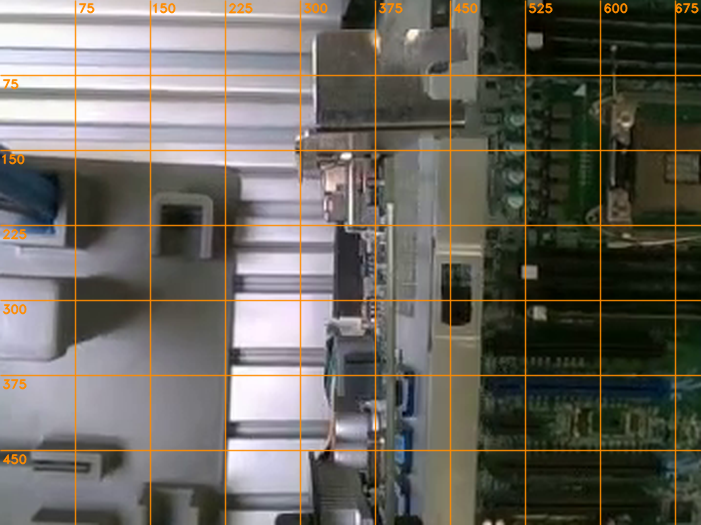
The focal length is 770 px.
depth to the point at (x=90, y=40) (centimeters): 41
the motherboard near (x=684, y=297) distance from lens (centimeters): 41
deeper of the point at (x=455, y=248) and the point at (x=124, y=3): point at (x=124, y=3)
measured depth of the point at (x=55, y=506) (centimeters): 38
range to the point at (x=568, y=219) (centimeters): 41
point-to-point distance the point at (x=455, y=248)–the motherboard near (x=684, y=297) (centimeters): 22
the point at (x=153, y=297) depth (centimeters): 40
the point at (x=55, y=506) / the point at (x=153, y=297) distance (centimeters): 12
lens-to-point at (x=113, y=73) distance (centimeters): 41
